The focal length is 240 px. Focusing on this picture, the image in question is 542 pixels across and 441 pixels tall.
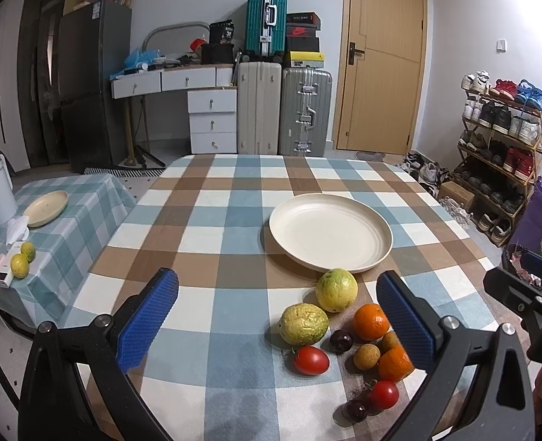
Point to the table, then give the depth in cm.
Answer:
(245, 207), 50.3 cm

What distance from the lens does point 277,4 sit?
5.004ft

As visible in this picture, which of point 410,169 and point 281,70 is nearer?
point 281,70

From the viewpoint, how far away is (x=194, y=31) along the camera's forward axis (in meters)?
1.742

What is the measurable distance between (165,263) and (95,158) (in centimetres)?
223.6

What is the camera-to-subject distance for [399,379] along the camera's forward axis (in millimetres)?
183

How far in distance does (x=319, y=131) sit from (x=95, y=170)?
7.282 feet

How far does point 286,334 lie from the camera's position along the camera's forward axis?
0.233 meters

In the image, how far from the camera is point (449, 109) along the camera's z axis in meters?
1.861

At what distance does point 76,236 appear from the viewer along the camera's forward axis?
1.948ft

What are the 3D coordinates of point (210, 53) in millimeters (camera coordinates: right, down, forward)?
(-546, -1441, 1660)

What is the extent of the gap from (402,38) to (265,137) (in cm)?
206.1

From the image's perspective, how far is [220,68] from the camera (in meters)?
1.653

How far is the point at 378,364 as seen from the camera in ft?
0.683

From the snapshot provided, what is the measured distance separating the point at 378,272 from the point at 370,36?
8.881ft

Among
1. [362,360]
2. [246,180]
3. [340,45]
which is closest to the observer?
[362,360]

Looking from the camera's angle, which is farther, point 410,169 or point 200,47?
point 410,169

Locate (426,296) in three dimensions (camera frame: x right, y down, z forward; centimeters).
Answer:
(24.3, 12.4, 30.4)
